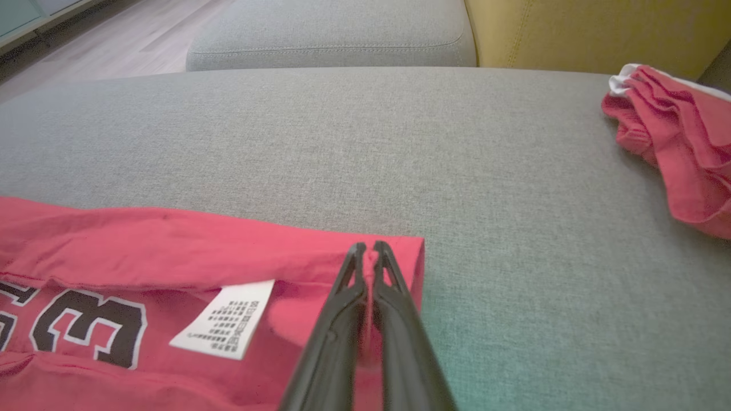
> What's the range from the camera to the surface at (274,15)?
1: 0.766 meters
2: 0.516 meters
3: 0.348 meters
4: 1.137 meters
2
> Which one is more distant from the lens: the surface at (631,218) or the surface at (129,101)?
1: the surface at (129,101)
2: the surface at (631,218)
1
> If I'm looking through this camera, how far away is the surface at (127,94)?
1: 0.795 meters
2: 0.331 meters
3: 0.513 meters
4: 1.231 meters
2
